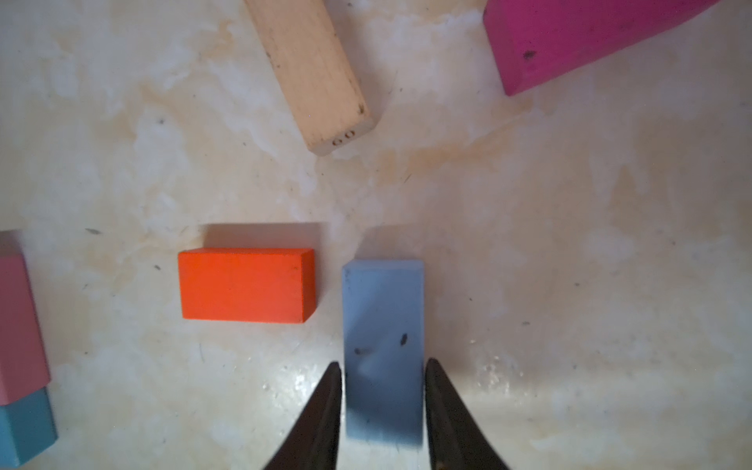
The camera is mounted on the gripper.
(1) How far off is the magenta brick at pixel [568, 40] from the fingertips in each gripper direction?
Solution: 5.7 centimetres to the right, then 10.0 centimetres up, then 3.3 centimetres forward
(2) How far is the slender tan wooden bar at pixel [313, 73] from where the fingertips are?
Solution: 10.3 centimetres
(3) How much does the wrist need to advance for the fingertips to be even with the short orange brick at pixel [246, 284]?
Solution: 1.8 centimetres
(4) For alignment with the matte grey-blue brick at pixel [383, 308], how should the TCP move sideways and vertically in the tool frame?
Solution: 0.1 centimetres to the right, then 2.6 centimetres up
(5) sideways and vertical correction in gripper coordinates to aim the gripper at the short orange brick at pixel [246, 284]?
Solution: 5.0 centimetres to the left, then 2.6 centimetres up
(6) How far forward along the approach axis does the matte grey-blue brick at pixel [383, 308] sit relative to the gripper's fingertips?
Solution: 0.7 centimetres
